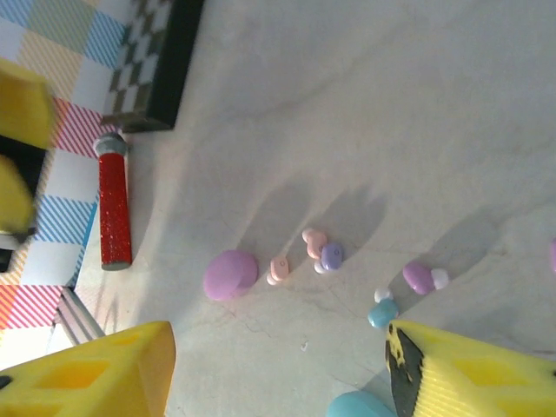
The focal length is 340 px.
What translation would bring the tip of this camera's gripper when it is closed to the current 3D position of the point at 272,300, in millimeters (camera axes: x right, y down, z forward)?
(-3, 47, 216)

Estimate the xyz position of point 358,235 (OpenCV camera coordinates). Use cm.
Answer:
(6.5, 2.0, 26.3)

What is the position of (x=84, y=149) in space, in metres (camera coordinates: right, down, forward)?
(-0.361, -0.114, 0.647)

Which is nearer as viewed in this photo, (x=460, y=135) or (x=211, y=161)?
(x=460, y=135)

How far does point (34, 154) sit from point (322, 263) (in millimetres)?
201

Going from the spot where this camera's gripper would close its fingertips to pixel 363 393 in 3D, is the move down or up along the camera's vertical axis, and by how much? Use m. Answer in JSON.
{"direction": "down", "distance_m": 0.089}

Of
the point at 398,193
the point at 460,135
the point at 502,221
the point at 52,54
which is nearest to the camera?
the point at 502,221

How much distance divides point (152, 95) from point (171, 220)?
0.569 ft

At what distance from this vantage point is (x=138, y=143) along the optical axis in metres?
0.56

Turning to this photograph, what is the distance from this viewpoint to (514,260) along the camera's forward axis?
194 millimetres

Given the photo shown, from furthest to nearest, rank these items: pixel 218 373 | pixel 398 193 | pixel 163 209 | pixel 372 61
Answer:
pixel 163 209 → pixel 218 373 → pixel 372 61 → pixel 398 193

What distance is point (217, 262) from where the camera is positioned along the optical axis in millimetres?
329

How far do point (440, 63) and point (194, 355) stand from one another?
1.170ft

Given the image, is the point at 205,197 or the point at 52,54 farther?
the point at 52,54

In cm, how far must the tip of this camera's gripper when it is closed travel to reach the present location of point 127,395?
4.0

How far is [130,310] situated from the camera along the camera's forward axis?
0.48 meters

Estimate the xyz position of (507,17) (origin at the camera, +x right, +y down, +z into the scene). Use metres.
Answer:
(0.151, -0.124, 0.219)

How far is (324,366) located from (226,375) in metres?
0.12

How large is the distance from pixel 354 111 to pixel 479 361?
0.807 feet

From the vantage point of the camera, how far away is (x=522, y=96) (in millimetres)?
205

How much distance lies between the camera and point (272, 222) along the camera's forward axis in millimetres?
326

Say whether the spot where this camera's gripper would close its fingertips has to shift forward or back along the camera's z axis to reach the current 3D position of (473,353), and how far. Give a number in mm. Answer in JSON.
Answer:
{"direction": "back", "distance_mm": 23}

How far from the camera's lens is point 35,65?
56.8cm

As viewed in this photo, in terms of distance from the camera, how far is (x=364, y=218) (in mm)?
262

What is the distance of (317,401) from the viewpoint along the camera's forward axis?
0.855ft

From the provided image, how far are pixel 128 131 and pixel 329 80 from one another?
40.0 cm

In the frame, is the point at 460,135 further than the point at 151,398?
Yes
